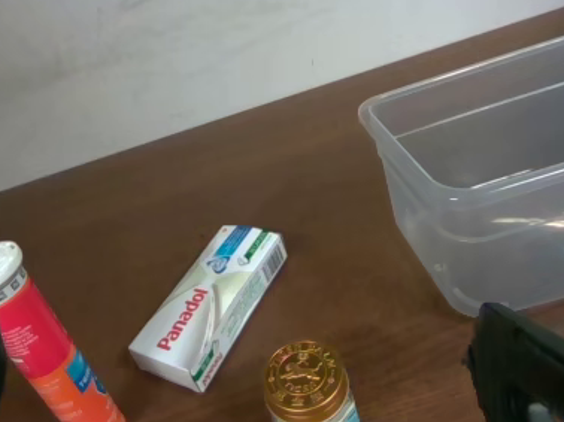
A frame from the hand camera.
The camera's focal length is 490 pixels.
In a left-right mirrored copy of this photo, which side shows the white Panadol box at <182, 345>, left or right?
Right

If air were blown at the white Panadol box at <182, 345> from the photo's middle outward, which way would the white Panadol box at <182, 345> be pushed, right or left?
Left

